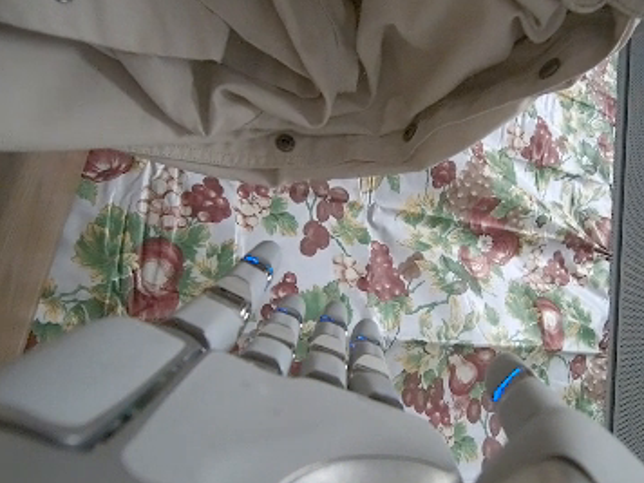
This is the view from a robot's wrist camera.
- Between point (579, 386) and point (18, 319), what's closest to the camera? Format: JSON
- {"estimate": "point (18, 319)"}
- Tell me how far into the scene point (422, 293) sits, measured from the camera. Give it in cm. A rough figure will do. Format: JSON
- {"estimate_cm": 60}
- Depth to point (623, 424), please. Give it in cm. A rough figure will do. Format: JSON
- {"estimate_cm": 108}
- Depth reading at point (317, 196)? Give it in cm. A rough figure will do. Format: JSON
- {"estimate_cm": 61}
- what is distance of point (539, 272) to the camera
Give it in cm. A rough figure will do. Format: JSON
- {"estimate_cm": 68}
